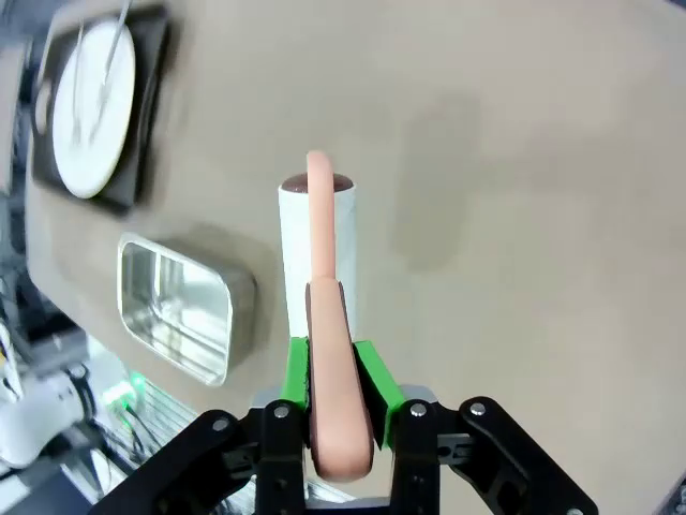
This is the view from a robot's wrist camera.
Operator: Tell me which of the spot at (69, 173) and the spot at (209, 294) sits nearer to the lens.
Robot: spot at (209, 294)
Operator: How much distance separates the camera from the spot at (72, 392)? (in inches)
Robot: 25.6
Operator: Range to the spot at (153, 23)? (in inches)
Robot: 15.7
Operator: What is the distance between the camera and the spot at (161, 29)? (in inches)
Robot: 15.2
